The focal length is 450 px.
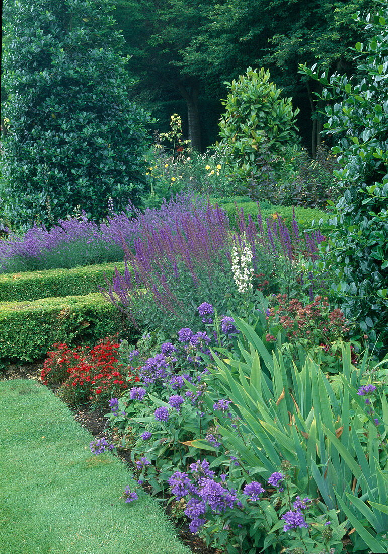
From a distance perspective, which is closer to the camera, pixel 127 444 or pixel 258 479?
pixel 258 479

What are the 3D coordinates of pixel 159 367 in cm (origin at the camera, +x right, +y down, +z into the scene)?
(-24, 62, 313)

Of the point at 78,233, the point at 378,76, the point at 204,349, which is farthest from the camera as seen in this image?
the point at 78,233

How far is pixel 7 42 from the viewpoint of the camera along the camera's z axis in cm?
849

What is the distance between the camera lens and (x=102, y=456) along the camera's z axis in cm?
333

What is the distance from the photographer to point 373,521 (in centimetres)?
180

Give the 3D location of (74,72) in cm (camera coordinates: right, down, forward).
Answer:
(-213, -365, 811)

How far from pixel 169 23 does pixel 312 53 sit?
9343 millimetres

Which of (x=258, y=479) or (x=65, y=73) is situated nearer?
(x=258, y=479)

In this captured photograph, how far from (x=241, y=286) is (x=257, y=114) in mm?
6477

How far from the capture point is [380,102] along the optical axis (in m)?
3.03

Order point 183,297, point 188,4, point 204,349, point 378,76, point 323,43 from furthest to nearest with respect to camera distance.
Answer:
point 188,4, point 323,43, point 183,297, point 204,349, point 378,76

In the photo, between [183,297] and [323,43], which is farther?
[323,43]

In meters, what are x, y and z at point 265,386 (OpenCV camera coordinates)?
(0.41, 0.63, 2.61)

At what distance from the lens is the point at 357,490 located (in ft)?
6.64

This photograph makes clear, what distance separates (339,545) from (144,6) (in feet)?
85.9

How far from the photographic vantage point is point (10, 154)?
8.35 meters

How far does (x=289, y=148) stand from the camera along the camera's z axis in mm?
9828

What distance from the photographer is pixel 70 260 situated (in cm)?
721

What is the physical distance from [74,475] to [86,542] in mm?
714

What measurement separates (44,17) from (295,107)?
1990 cm

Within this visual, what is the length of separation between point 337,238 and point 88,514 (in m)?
2.34

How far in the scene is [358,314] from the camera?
309 centimetres
